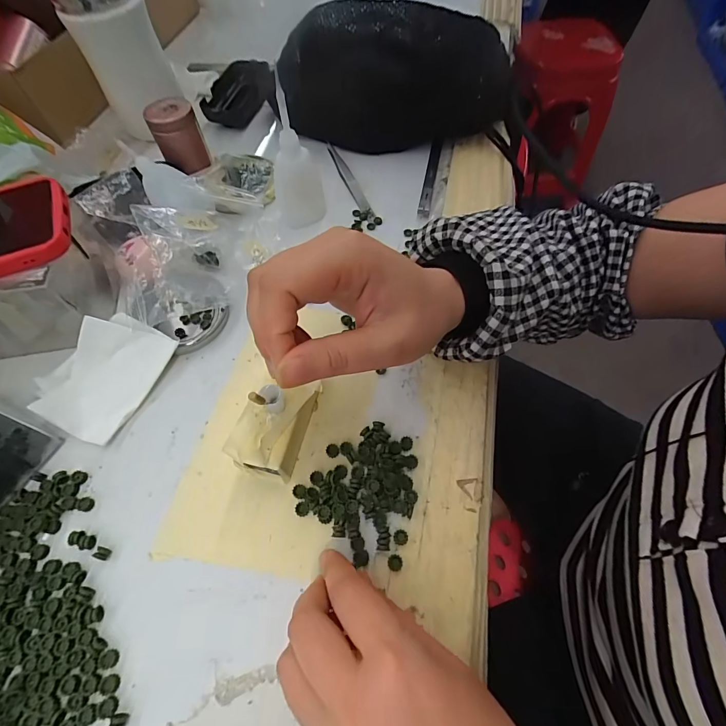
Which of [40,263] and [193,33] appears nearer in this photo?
[40,263]

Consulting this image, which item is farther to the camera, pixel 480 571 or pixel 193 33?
pixel 193 33

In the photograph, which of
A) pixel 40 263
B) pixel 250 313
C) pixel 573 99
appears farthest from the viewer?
pixel 573 99

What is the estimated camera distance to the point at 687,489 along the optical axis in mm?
205

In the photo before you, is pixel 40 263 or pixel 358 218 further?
pixel 358 218

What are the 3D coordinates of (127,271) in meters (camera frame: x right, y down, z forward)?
(-0.199, -0.077, 0.324)

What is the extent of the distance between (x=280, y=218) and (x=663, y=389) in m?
0.489

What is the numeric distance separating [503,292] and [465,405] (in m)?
0.089

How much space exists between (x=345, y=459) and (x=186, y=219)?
0.791ft

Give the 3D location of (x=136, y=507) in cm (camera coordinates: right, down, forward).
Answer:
(-14.8, 9.4, 25.1)

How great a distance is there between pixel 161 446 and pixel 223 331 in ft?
0.322

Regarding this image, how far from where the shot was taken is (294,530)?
0.786ft

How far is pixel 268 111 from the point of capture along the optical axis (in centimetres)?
46.1

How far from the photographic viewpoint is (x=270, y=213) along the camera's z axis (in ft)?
1.213

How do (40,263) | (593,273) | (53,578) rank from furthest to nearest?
(593,273) > (40,263) > (53,578)

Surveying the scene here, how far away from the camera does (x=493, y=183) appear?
396mm

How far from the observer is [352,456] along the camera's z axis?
0.257 m

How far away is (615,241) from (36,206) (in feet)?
1.570

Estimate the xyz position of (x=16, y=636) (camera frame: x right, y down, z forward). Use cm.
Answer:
(-19.2, 15.2, 21.3)

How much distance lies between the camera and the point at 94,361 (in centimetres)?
28.7

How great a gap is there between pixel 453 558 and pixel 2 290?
0.332 metres

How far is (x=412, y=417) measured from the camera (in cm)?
27.4

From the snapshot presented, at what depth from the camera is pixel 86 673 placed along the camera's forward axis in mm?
205
